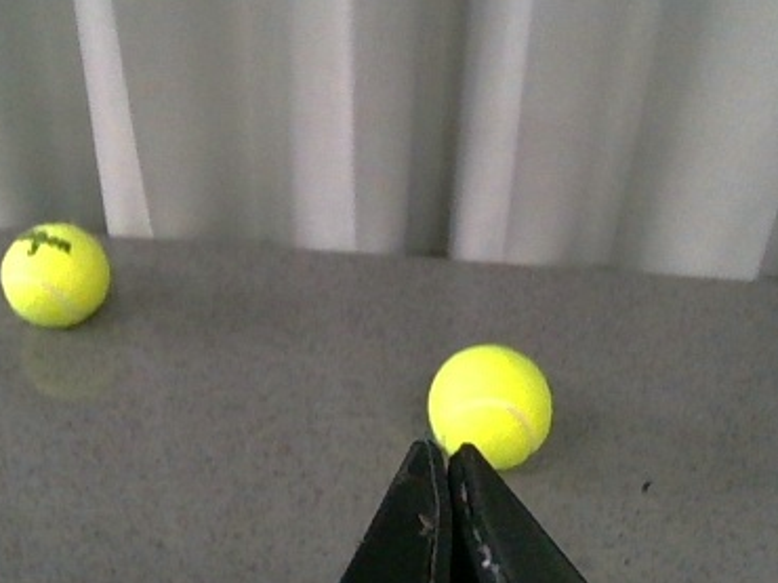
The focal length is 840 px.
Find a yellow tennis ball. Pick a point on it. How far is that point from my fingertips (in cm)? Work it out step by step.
Where the fingertips would meet: pixel (422, 465), depth: about 10.0 cm
Yellow tennis ball: pixel (53, 268), depth: about 54.3 cm
Ahead = object depth - fingertip depth = 54.3 - 10.0 = 44.3 cm
Right of the fingertips: about -20.4 cm
Down from the fingertips: about -2.8 cm
Distance = sqrt(ahead^2 + right^2 + down^2) = sqrt(44.3^2 + (-20.4)^2 + (-2.8)^2) = 48.9 cm
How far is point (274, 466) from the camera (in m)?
0.47
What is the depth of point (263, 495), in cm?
45.1
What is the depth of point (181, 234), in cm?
68.5
